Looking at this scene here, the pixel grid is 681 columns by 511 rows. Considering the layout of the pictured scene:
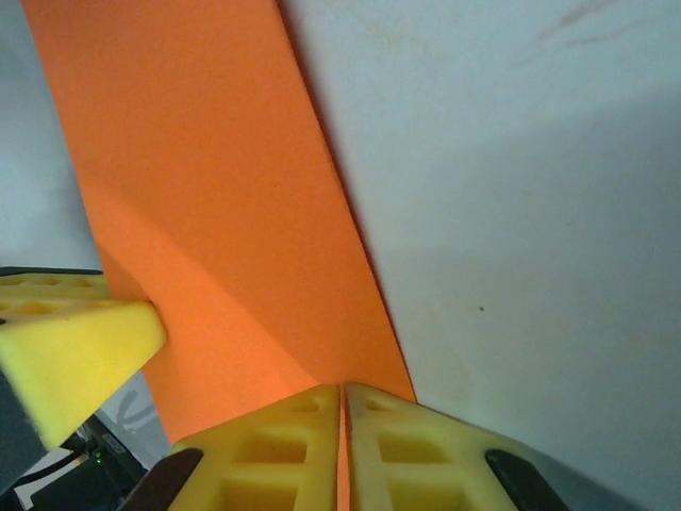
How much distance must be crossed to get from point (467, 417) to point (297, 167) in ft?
0.173

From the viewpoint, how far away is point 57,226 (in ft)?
0.788

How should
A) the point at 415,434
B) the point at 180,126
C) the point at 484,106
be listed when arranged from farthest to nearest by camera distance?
the point at 180,126, the point at 415,434, the point at 484,106

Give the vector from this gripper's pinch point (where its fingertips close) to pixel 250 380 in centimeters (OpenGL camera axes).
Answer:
(-2.5, 0.0, -2.0)

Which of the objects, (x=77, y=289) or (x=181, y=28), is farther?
(x=77, y=289)

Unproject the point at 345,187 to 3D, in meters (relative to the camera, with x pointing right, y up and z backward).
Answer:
(0.001, 0.011, -0.071)

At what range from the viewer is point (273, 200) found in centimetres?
8.2

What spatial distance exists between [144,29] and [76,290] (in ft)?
0.282

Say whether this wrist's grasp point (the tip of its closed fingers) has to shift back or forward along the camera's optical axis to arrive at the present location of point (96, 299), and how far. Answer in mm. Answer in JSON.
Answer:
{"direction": "forward", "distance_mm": 33}

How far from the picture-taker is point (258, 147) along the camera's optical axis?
0.079 meters

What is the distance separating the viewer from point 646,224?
0.044 metres

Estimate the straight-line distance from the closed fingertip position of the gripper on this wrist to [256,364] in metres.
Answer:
0.027

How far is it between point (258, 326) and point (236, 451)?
1.53 inches

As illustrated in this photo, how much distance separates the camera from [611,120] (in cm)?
4.3

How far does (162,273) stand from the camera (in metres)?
0.119

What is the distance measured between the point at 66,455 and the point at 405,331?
1.389ft

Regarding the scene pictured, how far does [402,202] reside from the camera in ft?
0.211

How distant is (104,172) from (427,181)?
9.7 centimetres

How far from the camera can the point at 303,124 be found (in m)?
0.071

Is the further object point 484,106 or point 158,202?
point 158,202

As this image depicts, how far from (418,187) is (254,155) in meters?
0.035

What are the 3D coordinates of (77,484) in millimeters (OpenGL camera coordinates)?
(-210, -184, -333)

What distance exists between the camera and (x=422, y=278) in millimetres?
67

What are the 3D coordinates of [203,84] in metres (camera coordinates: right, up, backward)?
(-0.027, 0.034, -0.082)

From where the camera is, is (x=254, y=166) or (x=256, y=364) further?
(x=256, y=364)

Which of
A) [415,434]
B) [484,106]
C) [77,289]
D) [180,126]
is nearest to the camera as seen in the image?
[484,106]

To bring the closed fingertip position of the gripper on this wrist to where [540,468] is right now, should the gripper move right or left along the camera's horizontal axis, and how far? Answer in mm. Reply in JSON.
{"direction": "right", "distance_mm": 30}
